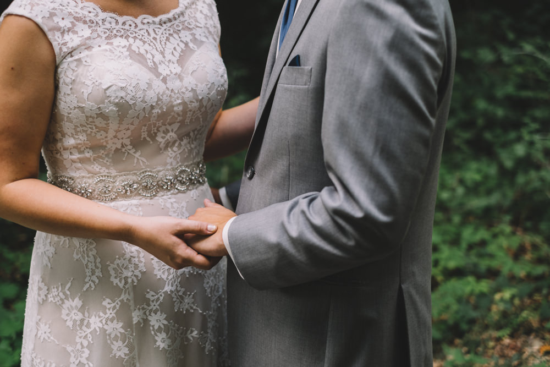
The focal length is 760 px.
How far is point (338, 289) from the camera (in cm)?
120.4
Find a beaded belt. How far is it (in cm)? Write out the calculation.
Position in the image: (133, 182)
Opposite edges: (48, 181), (205, 177)
Size in the image = sqrt((205 - 48)**2 + (181 - 177)**2) = 157 px
Physical size ~ 29.0 cm
Distance from the camera = focal length * physical size / size in the image = 760 * 29.0 / 157 = 140.4 cm
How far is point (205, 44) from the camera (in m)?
1.470
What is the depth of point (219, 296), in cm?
151.0
